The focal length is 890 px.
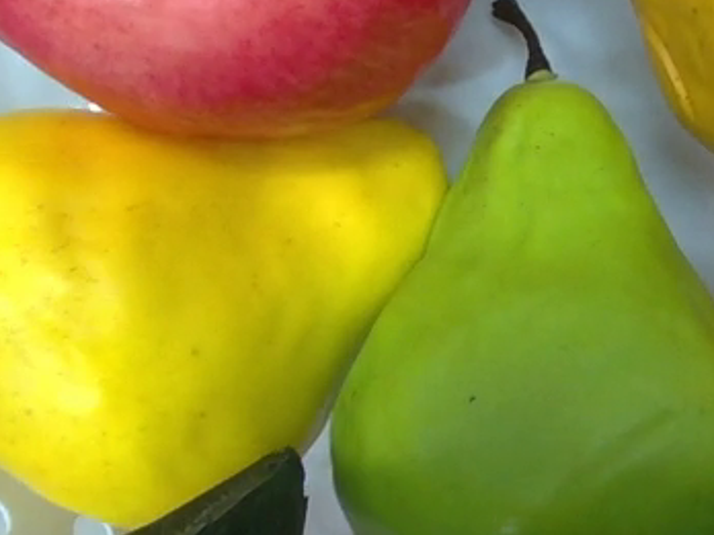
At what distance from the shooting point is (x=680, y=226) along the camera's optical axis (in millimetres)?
173

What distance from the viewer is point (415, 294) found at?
13.7 centimetres

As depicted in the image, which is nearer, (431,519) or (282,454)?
(431,519)

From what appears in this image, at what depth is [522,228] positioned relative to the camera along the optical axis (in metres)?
0.130

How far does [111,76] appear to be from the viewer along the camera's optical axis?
0.409ft

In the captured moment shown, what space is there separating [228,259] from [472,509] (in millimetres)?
52

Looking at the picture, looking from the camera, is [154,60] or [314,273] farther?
[314,273]

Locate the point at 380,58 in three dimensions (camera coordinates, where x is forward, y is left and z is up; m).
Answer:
(0.123, -0.004, 0.028)

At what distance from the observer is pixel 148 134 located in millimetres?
143

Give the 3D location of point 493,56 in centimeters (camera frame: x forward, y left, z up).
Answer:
(17.3, -2.7, 4.1)

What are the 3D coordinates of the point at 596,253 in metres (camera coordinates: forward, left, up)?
(0.125, -0.034, 0.002)

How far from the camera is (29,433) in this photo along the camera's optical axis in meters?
0.137

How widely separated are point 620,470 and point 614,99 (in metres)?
0.083

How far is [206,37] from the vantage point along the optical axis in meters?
0.120

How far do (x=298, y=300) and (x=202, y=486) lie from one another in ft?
0.106

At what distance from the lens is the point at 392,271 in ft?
0.499

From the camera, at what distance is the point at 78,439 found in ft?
0.447

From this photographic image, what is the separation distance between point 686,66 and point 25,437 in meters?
0.111

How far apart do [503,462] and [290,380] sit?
0.041 metres
